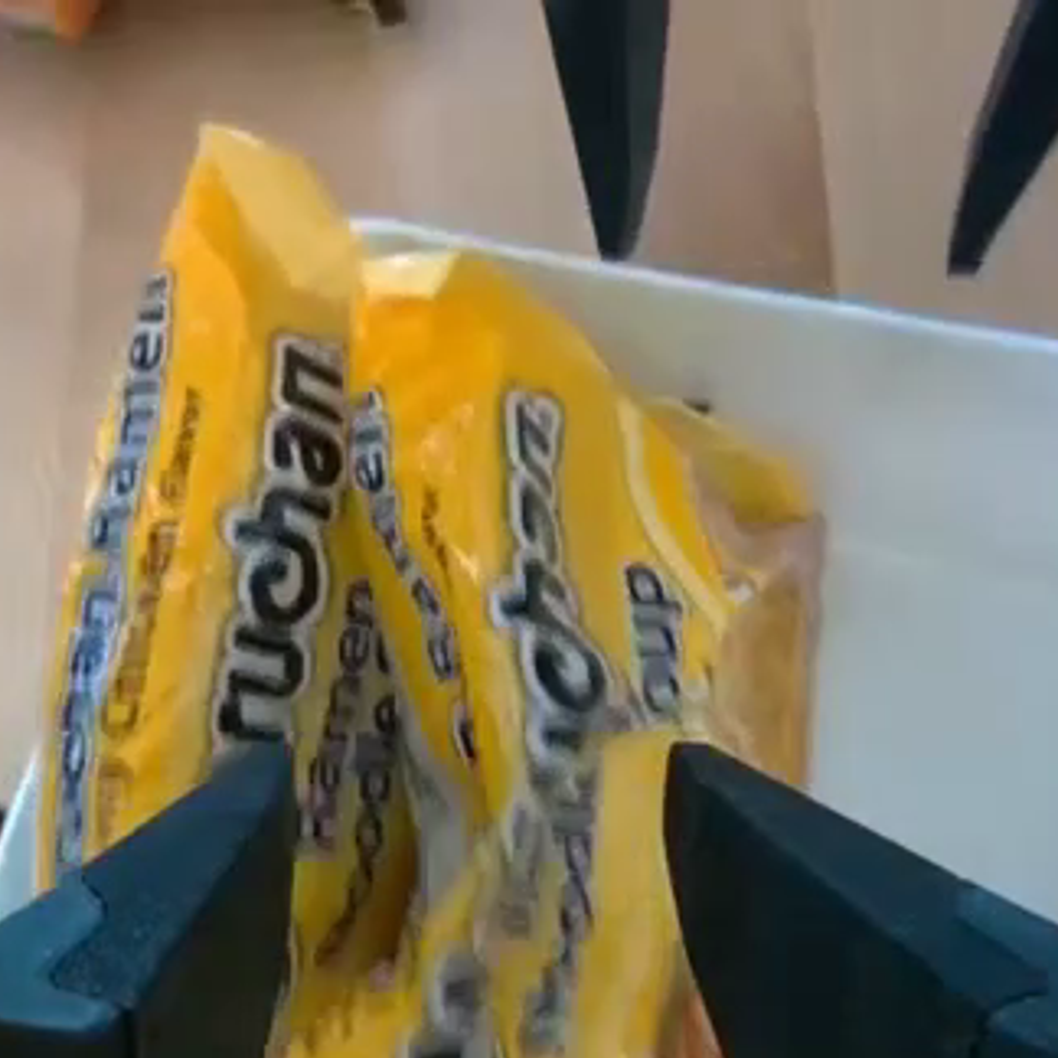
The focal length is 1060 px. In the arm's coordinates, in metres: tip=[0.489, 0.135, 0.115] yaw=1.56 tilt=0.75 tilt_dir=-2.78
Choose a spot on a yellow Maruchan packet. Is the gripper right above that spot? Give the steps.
Yellow Maruchan packet: at (220, 641)
Going straight down, the gripper lands at: (492, 793)
Error right in the image ≈ -0.027 m
Error up in the image ≈ 0.017 m
Image right, in the arm's axes = (cos(yaw), sin(yaw)) = (cos(1.56), sin(1.56)) = (0.011, 1.000)
Image up, in the arm's axes = (-sin(yaw), cos(yaw)) = (-1.000, 0.011)
Move = error right · image right + error up · image up = -0.027 · (0.011, 1.000) + 0.017 · (-1.000, 0.011) = (-0.017, -0.027) m
Target = tip + move = (0.489, 0.135) + (-0.017, -0.027) = (0.472, 0.108) m
Distance to move = √((-0.017)² + (-0.027)²) = 0.032 m
Lined up (within 0.02 m)? 0.032 ≥ 0.02, so no
